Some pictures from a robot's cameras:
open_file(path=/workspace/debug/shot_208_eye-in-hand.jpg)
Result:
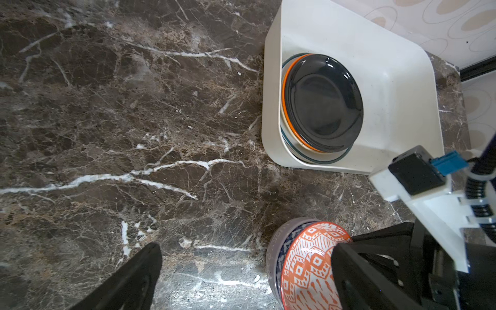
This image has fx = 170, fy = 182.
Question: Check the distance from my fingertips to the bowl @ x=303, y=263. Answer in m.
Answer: roughly 0.142 metres

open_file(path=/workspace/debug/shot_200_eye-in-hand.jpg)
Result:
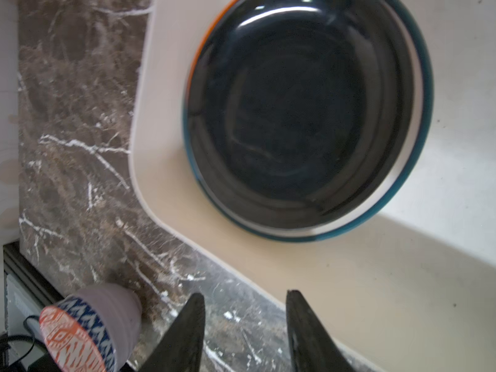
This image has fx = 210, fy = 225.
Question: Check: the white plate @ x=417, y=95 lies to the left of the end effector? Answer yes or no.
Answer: No

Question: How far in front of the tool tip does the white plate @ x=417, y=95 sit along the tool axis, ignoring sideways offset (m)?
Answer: 0.066 metres forward.

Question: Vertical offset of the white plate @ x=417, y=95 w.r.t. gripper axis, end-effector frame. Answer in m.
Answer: Moving 0.076 metres up aligns it.

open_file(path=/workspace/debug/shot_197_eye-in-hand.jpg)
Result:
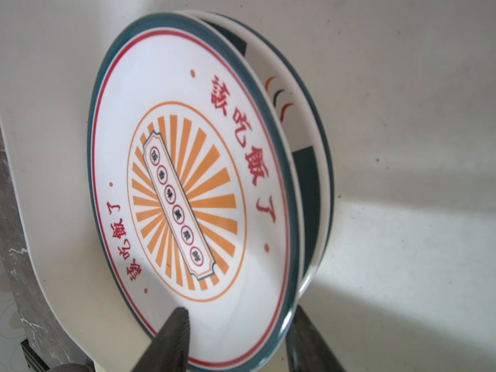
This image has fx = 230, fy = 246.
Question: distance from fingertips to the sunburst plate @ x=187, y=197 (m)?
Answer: The sunburst plate @ x=187, y=197 is 0.067 metres away.

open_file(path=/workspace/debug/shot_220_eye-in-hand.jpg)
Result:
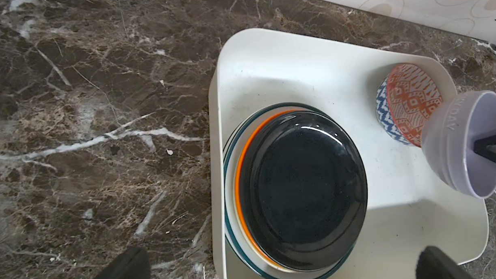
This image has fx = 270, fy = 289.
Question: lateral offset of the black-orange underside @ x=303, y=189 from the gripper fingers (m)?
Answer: Roughly 0.025 metres right for the black-orange underside @ x=303, y=189.

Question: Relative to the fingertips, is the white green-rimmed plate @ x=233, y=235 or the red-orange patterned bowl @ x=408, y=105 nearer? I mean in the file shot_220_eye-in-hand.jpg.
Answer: It's the white green-rimmed plate.

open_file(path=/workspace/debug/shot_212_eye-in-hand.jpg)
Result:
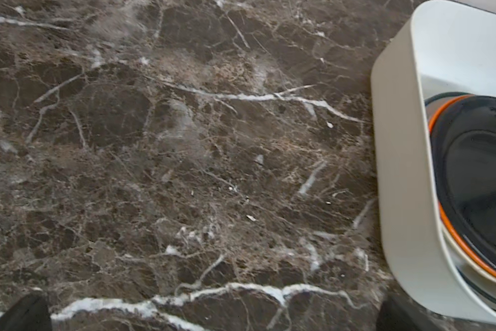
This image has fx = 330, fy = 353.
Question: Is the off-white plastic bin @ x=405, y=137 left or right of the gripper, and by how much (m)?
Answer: It's 0.158 metres right.

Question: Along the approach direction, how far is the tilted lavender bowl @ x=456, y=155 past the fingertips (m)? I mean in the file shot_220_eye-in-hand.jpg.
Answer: About 0.177 metres along the axis.

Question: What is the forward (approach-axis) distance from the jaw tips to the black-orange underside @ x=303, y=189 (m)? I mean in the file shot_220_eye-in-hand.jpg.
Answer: 0.165 metres or so.

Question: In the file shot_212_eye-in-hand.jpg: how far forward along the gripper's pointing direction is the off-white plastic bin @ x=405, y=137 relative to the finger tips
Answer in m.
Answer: 0.172 metres along the approach axis.

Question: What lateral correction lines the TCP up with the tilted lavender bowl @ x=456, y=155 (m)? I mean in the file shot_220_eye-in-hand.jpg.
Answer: Best guess: 0.190 metres right.

